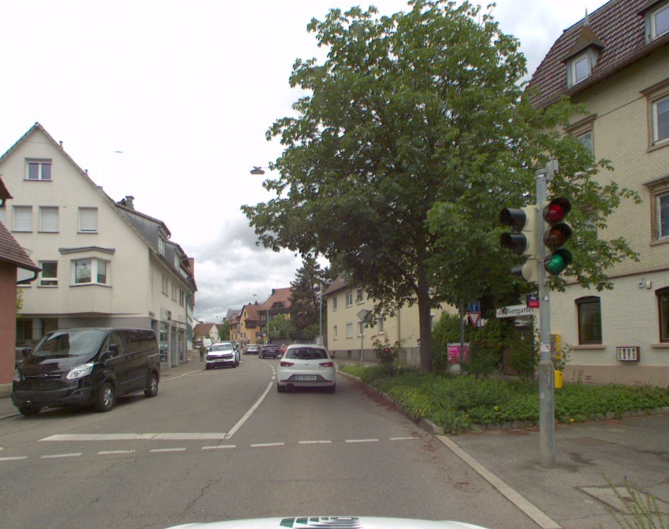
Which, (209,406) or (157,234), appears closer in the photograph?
(209,406)

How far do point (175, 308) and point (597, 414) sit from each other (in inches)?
1127

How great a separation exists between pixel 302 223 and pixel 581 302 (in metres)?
13.2

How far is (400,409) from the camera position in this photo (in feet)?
33.4

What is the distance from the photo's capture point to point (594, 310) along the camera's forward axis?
19436 mm

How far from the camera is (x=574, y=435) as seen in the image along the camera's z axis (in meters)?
7.10

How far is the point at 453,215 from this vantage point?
1006 centimetres

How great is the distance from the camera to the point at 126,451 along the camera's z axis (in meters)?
6.14

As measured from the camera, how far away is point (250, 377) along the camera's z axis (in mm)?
19652

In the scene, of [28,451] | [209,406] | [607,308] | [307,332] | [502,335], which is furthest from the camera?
[307,332]

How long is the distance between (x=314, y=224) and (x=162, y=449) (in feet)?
21.8

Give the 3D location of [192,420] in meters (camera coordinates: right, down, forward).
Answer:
(-2.66, 2.86, 8.55)

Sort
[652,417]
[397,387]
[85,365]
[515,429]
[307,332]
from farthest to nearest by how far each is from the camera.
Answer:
[307,332]
[397,387]
[85,365]
[652,417]
[515,429]

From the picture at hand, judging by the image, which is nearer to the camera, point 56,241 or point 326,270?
point 56,241

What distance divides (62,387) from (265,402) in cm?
442

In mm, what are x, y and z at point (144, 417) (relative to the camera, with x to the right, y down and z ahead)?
(-3823, 3016, 9183)

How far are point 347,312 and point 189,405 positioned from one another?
35.1 metres

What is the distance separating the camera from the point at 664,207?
1765cm

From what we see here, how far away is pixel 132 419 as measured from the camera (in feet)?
28.9

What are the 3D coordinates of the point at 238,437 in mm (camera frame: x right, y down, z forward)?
(-1473, 2584, 6966)

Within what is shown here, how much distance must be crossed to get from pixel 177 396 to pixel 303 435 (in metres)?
7.01

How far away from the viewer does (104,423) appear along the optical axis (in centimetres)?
846

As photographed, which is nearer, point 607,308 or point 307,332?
point 607,308
